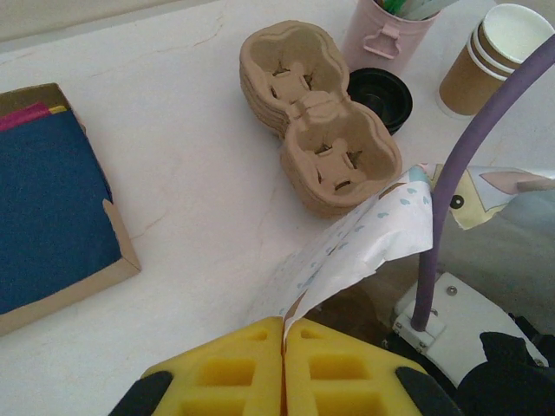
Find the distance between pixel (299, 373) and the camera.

6.2 cm.

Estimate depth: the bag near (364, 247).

9.3 cm.

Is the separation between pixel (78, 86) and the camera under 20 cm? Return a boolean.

False

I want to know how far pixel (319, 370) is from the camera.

7.1 cm.

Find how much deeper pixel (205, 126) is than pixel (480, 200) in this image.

29.2 cm.

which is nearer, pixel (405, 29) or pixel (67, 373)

Pixel (67, 373).

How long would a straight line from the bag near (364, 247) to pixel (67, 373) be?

32.9 cm.

